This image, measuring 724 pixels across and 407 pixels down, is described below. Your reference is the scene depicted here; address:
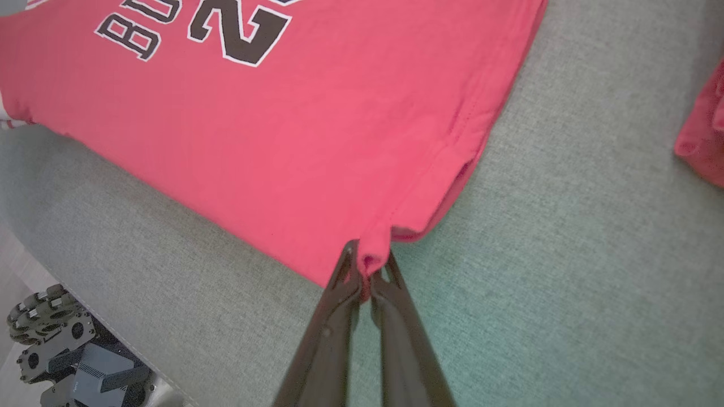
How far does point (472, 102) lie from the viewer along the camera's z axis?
14.6 cm

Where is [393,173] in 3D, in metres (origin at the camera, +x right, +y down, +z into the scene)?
(0.016, -0.028, 0.147)

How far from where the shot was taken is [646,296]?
0.124 metres

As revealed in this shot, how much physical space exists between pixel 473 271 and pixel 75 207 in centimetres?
28.4

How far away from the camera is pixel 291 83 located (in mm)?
168

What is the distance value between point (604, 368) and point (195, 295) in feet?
0.722

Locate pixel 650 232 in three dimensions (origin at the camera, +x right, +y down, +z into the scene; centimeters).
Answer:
(13.7, 0.3, 12.7)

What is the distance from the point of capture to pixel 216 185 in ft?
0.545

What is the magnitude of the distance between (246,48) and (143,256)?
0.505 feet

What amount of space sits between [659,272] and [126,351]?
1.034 feet

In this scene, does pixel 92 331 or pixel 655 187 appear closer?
pixel 655 187

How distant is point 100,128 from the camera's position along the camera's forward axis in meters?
0.189

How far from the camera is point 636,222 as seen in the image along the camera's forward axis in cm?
12.9

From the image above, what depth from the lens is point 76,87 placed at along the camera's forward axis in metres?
0.199

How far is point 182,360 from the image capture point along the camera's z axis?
0.170 m

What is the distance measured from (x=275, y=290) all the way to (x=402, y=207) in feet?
0.283

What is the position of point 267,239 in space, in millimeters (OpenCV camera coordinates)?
(-53, 8, 156)

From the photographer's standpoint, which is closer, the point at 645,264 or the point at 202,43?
the point at 645,264

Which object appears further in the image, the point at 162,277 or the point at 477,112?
the point at 162,277

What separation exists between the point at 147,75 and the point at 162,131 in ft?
0.161

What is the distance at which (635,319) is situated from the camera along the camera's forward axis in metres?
0.123
